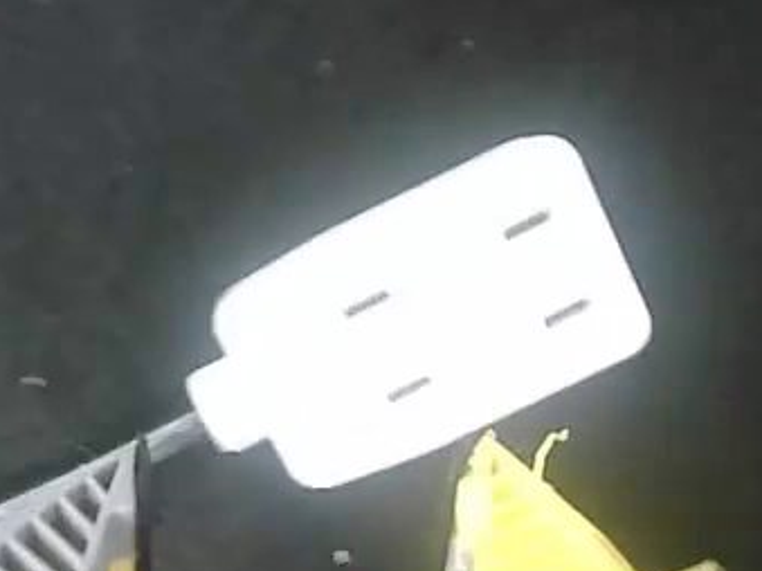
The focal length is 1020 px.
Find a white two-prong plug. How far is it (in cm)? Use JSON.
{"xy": [479, 293], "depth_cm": 14.0}
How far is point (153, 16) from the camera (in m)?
0.149
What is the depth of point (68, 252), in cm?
15.2
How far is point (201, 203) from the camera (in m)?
0.152
